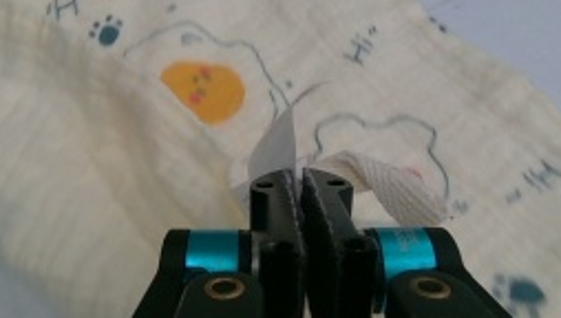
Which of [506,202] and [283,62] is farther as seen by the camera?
[283,62]

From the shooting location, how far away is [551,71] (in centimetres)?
22.2

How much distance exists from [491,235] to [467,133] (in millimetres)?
46

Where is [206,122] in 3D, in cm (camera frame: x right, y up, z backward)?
(-2.9, 1.4, -18.9)

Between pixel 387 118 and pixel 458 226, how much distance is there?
0.053 meters

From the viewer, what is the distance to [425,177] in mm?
181

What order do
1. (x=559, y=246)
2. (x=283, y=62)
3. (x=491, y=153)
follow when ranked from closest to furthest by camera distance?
(x=559, y=246)
(x=491, y=153)
(x=283, y=62)

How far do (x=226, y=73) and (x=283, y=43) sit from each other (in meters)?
0.033

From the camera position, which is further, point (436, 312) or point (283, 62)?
point (283, 62)

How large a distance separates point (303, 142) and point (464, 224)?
6.4 centimetres

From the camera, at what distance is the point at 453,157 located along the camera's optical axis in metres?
0.188

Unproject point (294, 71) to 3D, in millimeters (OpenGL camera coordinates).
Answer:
(6, 37, -212)

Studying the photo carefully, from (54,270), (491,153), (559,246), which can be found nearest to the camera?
(54,270)

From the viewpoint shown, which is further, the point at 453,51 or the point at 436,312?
the point at 453,51

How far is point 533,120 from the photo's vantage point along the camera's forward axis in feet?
0.663

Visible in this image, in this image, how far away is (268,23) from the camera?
0.230 metres

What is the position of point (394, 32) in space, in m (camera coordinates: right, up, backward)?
(0.052, 0.059, -0.233)

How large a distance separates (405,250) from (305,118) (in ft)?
0.387

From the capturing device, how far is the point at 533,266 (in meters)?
0.161

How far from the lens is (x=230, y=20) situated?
22.8 centimetres

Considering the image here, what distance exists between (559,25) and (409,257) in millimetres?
212

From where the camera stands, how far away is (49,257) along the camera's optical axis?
5.61 inches

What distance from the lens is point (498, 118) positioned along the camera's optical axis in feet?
0.663
